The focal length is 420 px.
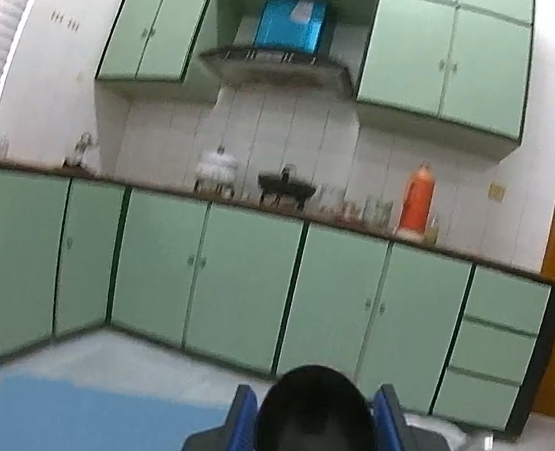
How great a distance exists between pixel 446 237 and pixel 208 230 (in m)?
1.255

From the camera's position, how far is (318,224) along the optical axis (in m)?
1.799

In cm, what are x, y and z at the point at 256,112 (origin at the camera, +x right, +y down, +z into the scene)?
(-13.5, -68.6, 250.2)

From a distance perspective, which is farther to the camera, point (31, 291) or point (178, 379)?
point (178, 379)

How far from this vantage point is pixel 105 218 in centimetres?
194.0

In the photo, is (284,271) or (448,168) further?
(448,168)

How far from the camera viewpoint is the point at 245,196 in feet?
8.155

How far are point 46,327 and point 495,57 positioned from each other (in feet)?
7.784

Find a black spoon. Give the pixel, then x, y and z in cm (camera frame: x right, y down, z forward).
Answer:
[316,449], at (1.0, 5.9, 10.1)

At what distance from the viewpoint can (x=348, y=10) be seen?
7.133ft

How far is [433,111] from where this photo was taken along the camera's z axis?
5.839 feet

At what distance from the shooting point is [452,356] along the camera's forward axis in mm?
1622

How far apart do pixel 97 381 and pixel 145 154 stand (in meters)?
1.629

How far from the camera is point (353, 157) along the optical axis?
91.76 inches

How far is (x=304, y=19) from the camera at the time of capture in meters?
2.125

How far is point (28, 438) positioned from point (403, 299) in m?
1.578

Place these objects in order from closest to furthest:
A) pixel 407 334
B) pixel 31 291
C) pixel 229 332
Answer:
pixel 31 291
pixel 407 334
pixel 229 332

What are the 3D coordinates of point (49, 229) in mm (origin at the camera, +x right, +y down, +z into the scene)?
(-943, -18, 1568)
